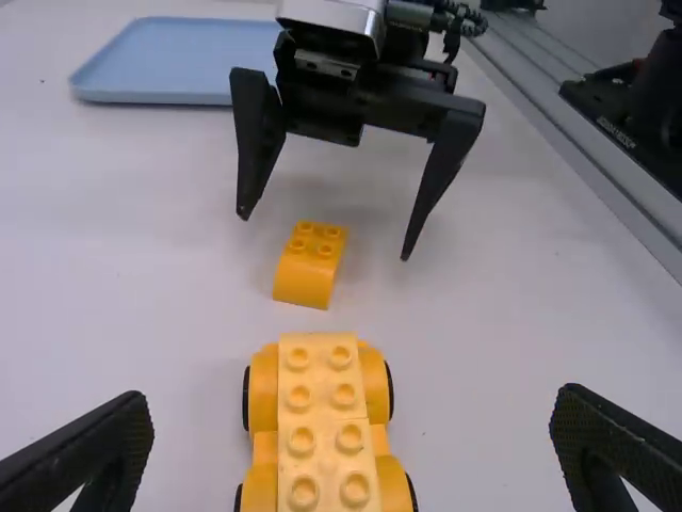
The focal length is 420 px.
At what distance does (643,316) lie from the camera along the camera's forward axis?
0.829ft

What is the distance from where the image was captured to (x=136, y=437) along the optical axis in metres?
0.089

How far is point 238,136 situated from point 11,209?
17.2cm

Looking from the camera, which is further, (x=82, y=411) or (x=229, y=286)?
(x=229, y=286)

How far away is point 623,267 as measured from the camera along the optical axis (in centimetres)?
28.5

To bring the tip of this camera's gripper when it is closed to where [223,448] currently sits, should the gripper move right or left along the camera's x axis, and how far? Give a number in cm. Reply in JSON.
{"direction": "left", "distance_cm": 5.4}

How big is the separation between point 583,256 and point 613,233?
47 mm

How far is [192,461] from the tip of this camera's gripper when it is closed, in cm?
10.9

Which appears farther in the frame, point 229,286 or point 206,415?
point 229,286

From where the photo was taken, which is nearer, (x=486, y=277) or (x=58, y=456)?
(x=58, y=456)

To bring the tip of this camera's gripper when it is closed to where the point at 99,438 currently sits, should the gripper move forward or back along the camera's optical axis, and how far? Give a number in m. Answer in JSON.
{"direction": "back", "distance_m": 0.019}

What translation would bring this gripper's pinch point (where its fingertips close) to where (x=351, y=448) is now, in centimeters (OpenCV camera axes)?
(0.0, 2.8, 4.3)

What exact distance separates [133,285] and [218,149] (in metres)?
0.159

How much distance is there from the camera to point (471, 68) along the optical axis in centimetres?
56.7

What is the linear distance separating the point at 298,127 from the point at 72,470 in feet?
0.750

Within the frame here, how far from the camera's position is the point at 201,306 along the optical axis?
227mm

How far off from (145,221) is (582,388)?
0.268 meters

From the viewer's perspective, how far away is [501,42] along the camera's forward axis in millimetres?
552

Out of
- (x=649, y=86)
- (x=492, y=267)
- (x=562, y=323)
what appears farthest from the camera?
(x=649, y=86)

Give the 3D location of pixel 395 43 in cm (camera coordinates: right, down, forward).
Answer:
(2.4, -11.5, 21.9)

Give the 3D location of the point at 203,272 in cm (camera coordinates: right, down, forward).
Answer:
(-8.7, 0.7, 24.6)

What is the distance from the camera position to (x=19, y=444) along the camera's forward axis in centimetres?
16.6

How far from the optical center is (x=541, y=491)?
0.172 metres

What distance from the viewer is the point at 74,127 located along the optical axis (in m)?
0.357

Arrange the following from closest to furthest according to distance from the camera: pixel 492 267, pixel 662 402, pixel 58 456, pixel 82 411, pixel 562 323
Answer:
pixel 58 456 → pixel 82 411 → pixel 662 402 → pixel 562 323 → pixel 492 267

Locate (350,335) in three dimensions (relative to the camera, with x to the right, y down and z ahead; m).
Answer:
(0.000, 0.032, 0.178)

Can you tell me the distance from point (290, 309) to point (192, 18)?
0.541 metres
